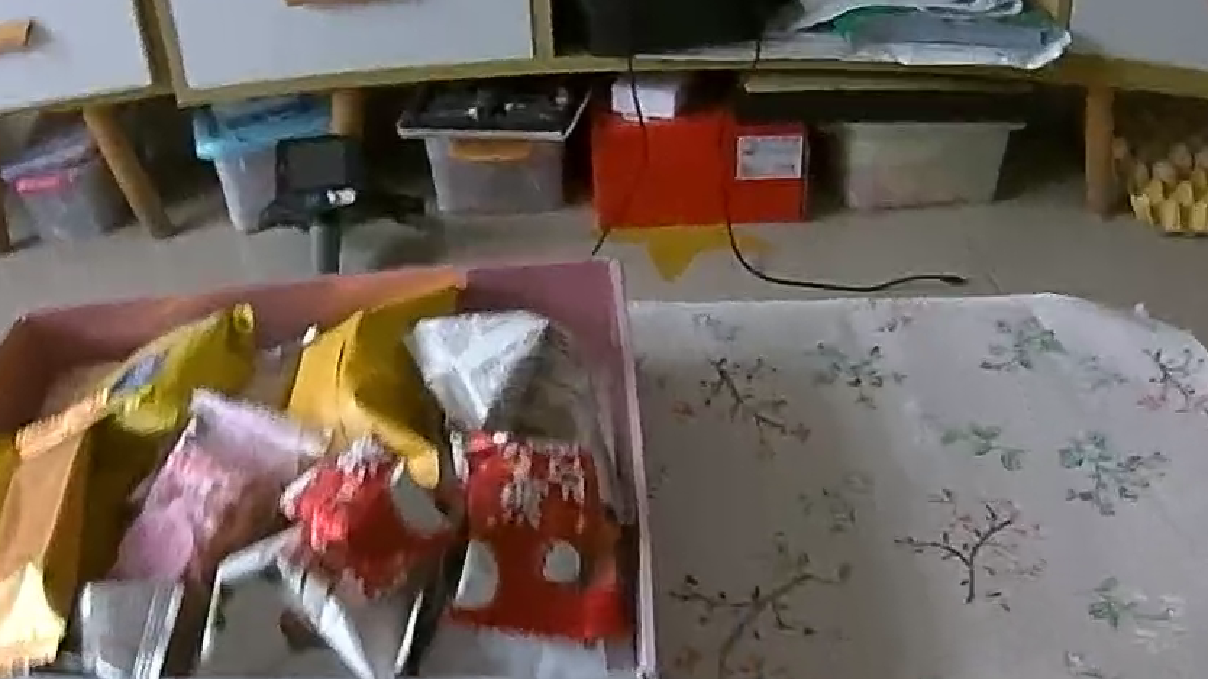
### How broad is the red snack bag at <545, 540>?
Around 4.0 centimetres.

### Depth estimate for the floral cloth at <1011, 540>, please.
Around 33.4 centimetres.

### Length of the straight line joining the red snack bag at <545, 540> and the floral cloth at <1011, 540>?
Around 17.4 centimetres.

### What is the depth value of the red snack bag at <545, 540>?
Around 27.5 centimetres.

